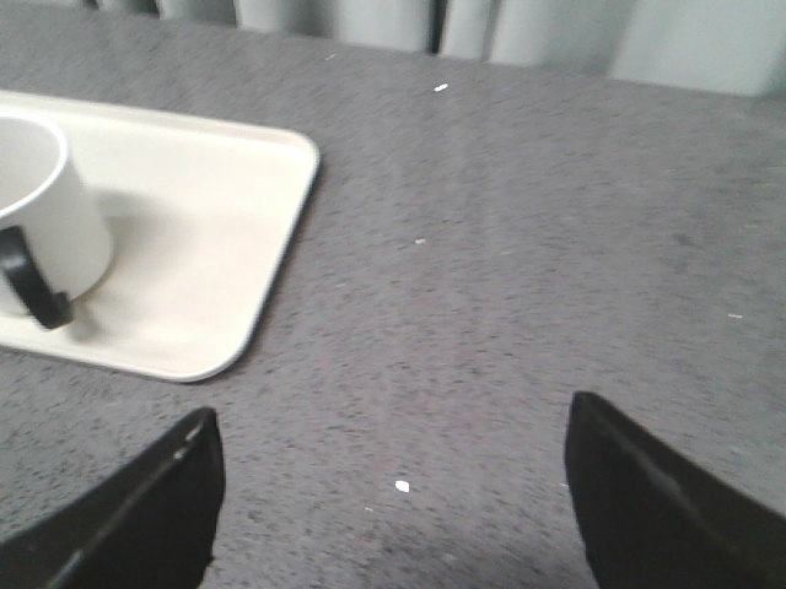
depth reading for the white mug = 339mm.
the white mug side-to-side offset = Left 188mm.
